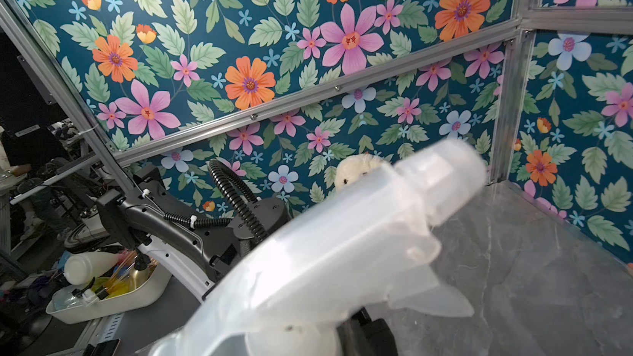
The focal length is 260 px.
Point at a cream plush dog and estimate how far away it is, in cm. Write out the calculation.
Location: (357, 164)
Opposite edges: (334, 178), (373, 155)
Size in the image = √((373 - 334)² + (178 - 155)²) = 45 px
Real size ≈ 11.3 cm
Depth = focal length · real size / size in the image = 260 · 11.3 / 45 = 65.3 cm
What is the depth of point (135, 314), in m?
0.761
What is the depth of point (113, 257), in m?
0.876
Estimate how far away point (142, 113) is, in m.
0.617
